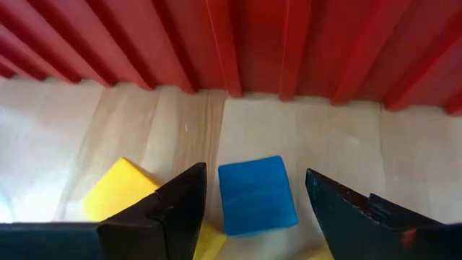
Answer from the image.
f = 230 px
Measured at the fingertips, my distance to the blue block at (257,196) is 1.1 cm.
